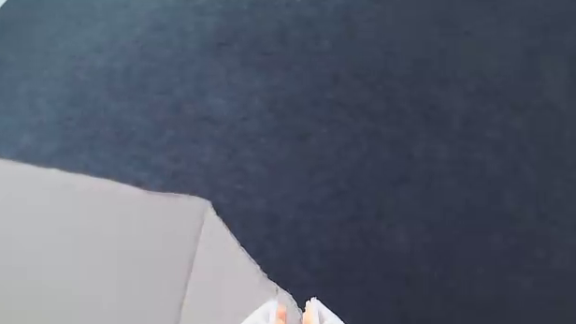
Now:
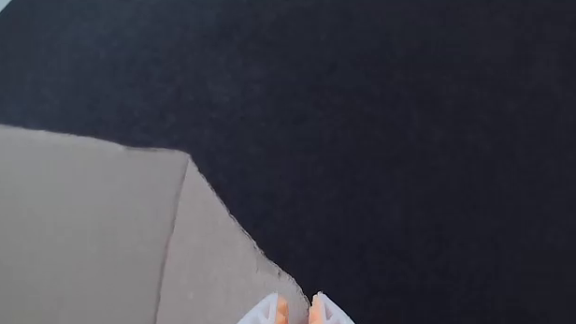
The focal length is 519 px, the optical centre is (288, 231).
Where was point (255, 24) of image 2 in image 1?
[256, 33]
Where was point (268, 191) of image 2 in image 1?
[271, 212]
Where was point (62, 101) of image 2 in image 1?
[58, 114]
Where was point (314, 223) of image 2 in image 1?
[319, 245]
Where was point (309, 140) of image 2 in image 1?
[313, 157]
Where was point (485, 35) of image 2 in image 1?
[493, 43]
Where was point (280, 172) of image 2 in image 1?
[283, 192]
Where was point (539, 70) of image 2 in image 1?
[548, 81]
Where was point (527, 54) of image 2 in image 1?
[536, 64]
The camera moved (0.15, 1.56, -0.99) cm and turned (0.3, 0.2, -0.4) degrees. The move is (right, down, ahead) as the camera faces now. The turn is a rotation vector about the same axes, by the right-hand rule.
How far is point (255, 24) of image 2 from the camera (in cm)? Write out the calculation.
In image 1: (256, 33)
Lens distortion: too large to triangulate
Estimated depth ~ 43.7 cm
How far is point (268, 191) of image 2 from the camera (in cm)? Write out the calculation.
In image 1: (271, 212)
Lens distortion: small
Corrected for the turn = (271, 212) rotated by (-0.3, -0.2, 0.4) degrees = (269, 215)
Disparity in y = 215 - 191 = 24 px
Pixels from centre = 215 - 231 = -16 px
Depth = (focal length * move down - pixels from centre * move ahead) / disparity = (519 * 1.56 - (-16) * (-0.99)) / 24 = (809.64 - 15.84) / 24 = 793.8 / 24 = 33.1 cm
